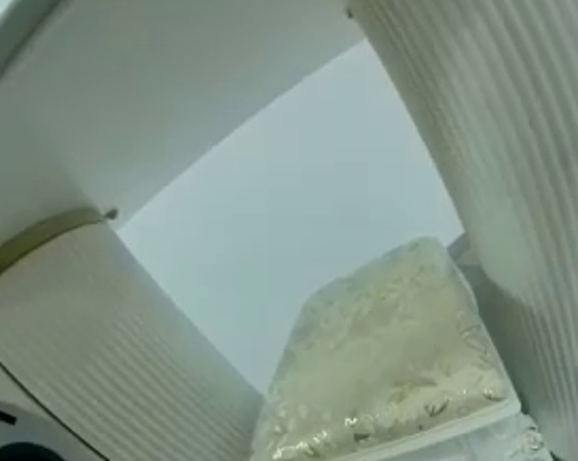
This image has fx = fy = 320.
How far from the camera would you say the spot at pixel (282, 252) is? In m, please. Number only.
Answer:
0.611
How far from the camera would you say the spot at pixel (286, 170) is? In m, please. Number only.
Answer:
0.602
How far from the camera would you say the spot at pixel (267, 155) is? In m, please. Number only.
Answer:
0.606
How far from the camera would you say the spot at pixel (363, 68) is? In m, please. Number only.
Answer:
0.577
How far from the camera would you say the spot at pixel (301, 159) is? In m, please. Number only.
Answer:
0.597
